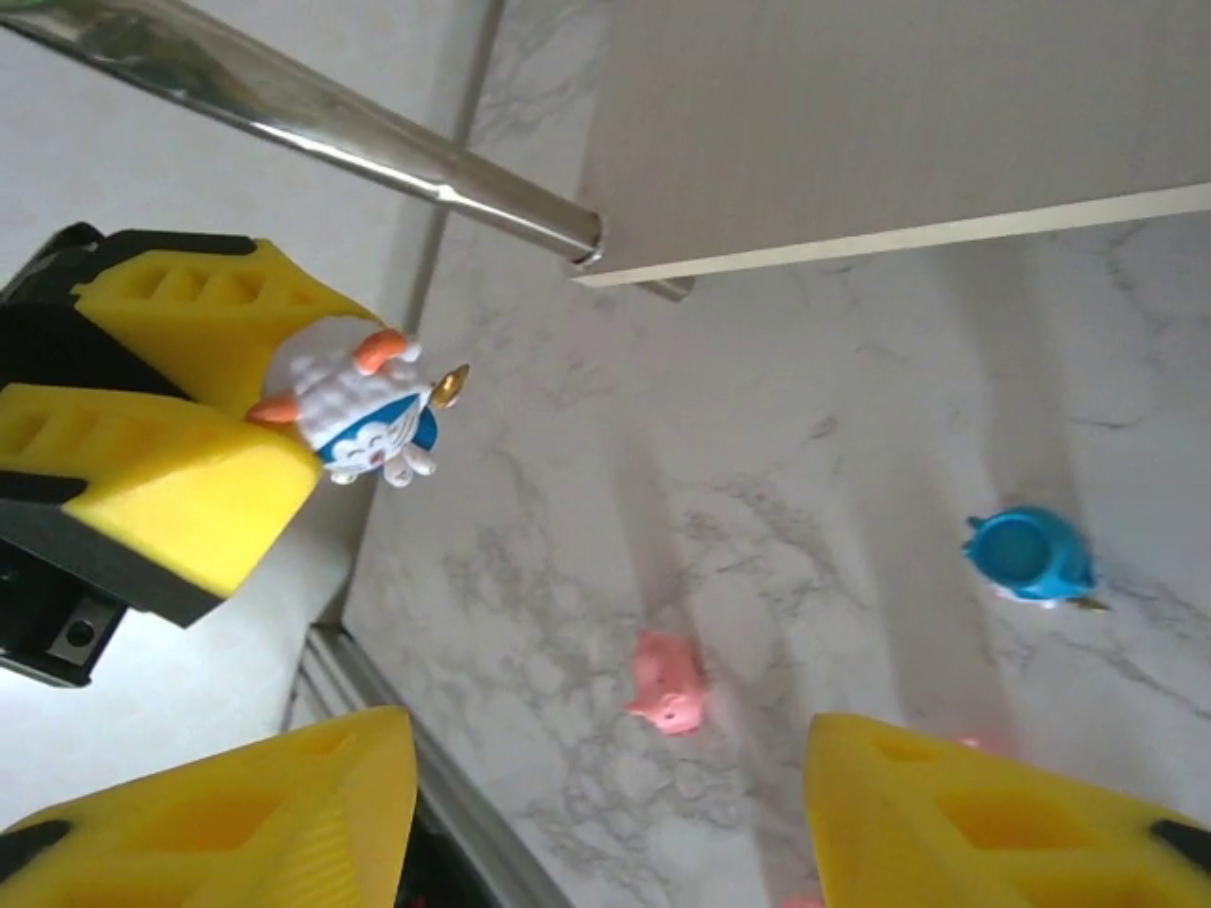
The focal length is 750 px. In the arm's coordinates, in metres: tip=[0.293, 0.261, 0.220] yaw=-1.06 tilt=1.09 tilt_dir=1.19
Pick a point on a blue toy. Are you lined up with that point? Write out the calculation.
Blue toy: pixel (1032, 555)
Going straight down, the gripper lands at: (1146, 733)
Offset right in the picture ≈ -0.006 m
Offset up in the picture ≈ 0.048 m
Picture right, in the arm's axes = (cos(yaw), sin(yaw)) = (cos(-1.06), sin(-1.06)) = (0.489, -0.872)
Picture up, in the arm's axes = (-sin(yaw), cos(yaw)) = (0.872, 0.489)
Move = offset right × picture right + offset up × picture up = -0.006 × (0.489, -0.872) + 0.048 × (0.872, 0.489) = (0.039, 0.029) m
New position = tip + move = (0.293, 0.261) + (0.039, 0.029) = (0.332, 0.290) m
Distance to move = √(0.039² + 0.029²) = 0.049 m
Lined up (within 0.02 m)? 0.049 ≥ 0.02, so no
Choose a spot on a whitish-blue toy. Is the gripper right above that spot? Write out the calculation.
Whitish-blue toy: pixel (369, 426)
Going straight down, the gripper lands at: (1146, 733)
Offset right in the picture ≈ -0.048 m
Offset up in the picture ≈ 0.053 m
Picture right, in the arm's axes = (cos(yaw), sin(yaw)) = (cos(-1.06), sin(-1.06)) = (0.489, -0.872)
Picture up, in the arm's axes = (-sin(yaw), cos(yaw)) = (0.872, 0.489)
Move = offset right × picture right + offset up × picture up = -0.048 × (0.489, -0.872) + 0.053 × (0.872, 0.489) = (0.023, 0.068) m
New position = tip + move = (0.293, 0.261) + (0.023, 0.068) = (0.316, 0.329) m
Distance to move = √(0.023² + 0.068²) = 0.072 m
Lined up (within 0.02 m)? 0.072 ≥ 0.02, so no
